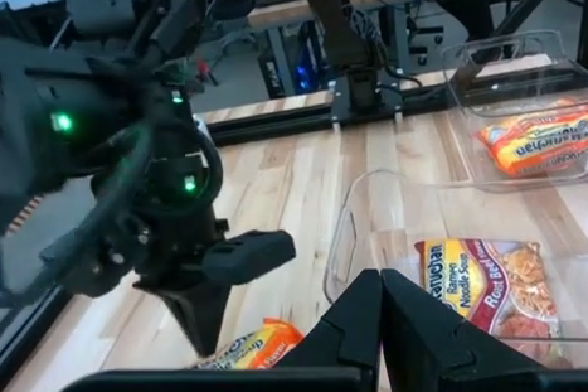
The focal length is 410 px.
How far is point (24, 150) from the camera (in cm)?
19.7
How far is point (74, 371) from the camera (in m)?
0.412
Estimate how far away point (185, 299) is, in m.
0.288
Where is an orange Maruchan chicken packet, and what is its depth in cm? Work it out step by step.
Pixel: (535, 143)
Edges: (544, 114), (555, 170)
Apparent span = √((555 - 544)² + (170 - 114)²) = 57 px
Real span ≈ 6.8 cm
Depth = focal length · real span / apparent span = 410 · 6.8 / 57 = 48.9 cm
